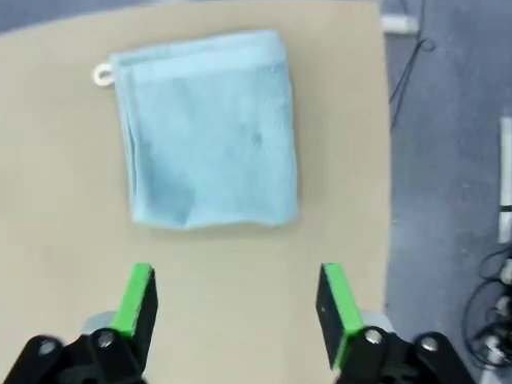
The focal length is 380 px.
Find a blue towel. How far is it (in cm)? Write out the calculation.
Location: (205, 104)
Edge pixels: (196, 41), (220, 223)
Apparent size = sqrt((220 - 196)**2 + (223 - 41)**2) = 184 px
Actual size ~ 17.7 cm
Depth = focal length * actual size / apparent size = 380 * 17.7 / 184 = 36.6 cm
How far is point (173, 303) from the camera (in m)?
0.40
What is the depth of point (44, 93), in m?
0.38
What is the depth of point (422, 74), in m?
1.19
